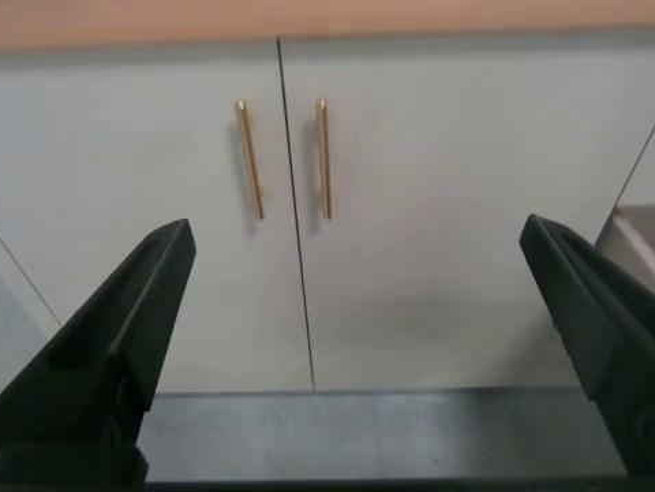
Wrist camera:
Tell me which of point (224, 114) and the cupboard doors at (438, 205) sits nearer to the lens.
=> point (224, 114)
I need the actual distance from point (257, 444) to point (224, 114), not the on-screen one. Measure in metres.
=> 0.675 meters
Along the viewing direction, how far away is point (621, 101) (metres)?
=> 0.452 meters
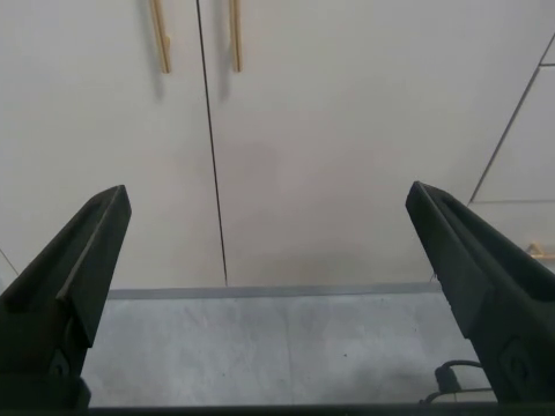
Tell me which of point (377, 47) and the grey floor at (257, 346) sits nearer to the lens.
=> point (377, 47)
I need the actual distance from the grey floor at (257, 346) to point (202, 131), not the on-screen one. Measure in metres.
=> 0.465 meters
Along the viewing direction, how far away is point (13, 22) (metres)?
=> 0.372 meters
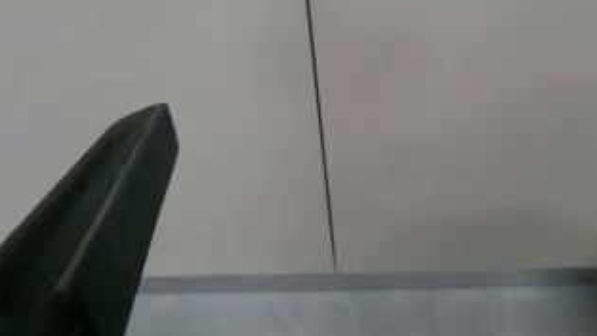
Tell me which of the cabinet doors at (308, 8) and point (414, 123) sits nearer to the lens.
=> the cabinet doors at (308, 8)
I need the actual distance from the cabinet doors at (308, 8) to point (243, 23), not the on-screen one. Measure in metres.
=> 0.053 meters
Along the viewing direction, how far away is point (37, 56) (metres)?
=> 0.531 meters
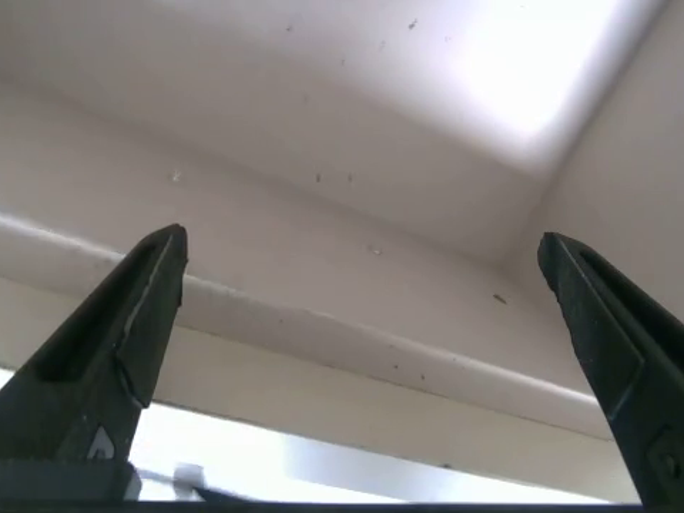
Tell me which of point (349, 133) and point (61, 120) sits nearer to the lens.
=> point (61, 120)
I need the actual distance from point (130, 127) to point (327, 79), not the on-screen one. Measure in metres.
=> 0.106 meters
Along the viewing direction, how far away is the inner drawer wall at (351, 143) (metres)?
=> 0.262 meters
